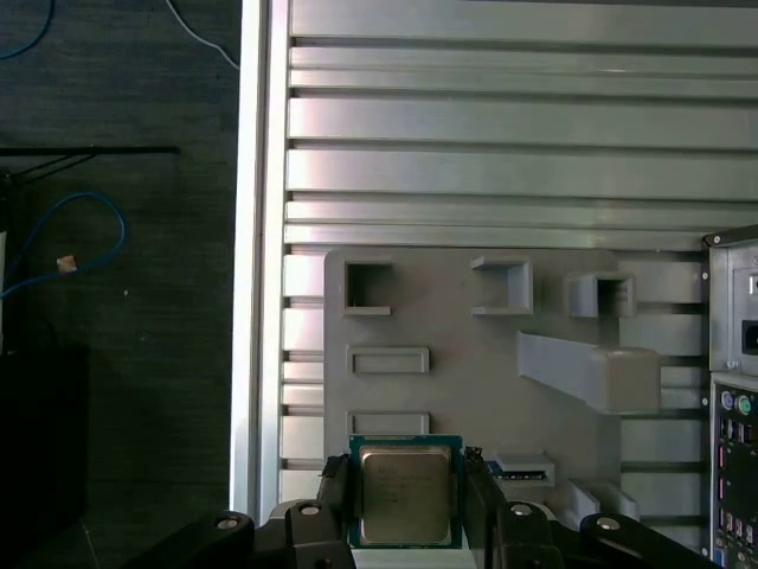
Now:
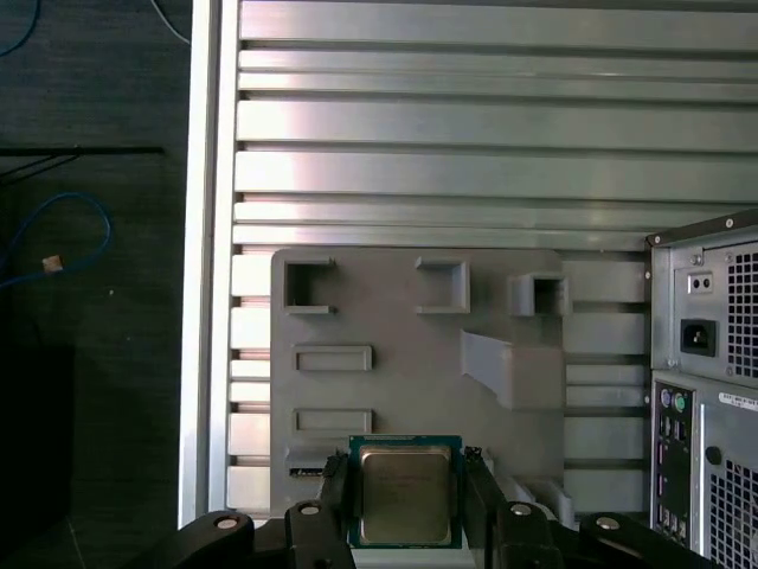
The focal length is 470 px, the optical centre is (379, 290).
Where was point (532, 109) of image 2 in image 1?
[586, 108]
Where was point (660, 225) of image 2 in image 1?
[716, 225]
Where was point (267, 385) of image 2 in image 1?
[319, 388]
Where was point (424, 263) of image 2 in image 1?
[485, 263]
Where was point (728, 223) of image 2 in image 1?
out of view
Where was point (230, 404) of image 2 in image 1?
[282, 407]
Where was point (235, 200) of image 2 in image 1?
[286, 199]
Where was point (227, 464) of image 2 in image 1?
[279, 467]
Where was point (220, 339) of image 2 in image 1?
[272, 341]
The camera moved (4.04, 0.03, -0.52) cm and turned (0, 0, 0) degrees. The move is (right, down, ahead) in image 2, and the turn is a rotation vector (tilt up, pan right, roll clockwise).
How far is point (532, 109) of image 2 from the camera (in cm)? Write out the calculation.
Match in image 1: (586, 108)
Lens distortion: small
Corrected for the turn = (586, 108) rotated by (0, 0, 0) degrees = (586, 108)
Shift in x = 586 - 532 = 54 px
Pixels from centre = 586 - 379 = 207 px
Depth = (focal length * move right - pixels from centre * move ahead) / shift = (470 * 4.04 - 207 * (-0.52)) / 54 = (1898.8 - (-107.64)) / 54 = 2006.44 / 54 = 37.2 cm
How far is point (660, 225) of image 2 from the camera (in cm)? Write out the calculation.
Match in image 1: (716, 225)
Lens distortion: small
Corrected for the turn = (716, 225) rotated by (0, 0, 0) degrees = (716, 225)
Shift in x = 716 - 660 = 56 px
Pixels from centre = 716 - 379 = 337 px
Depth = (focal length * move right - pixels from centre * move ahead) / shift = (470 * 4.04 - 337 * (-0.52)) / 56 = (1898.8 - (-175.24)) / 56 = 2074.04 / 56 = 37.0 cm
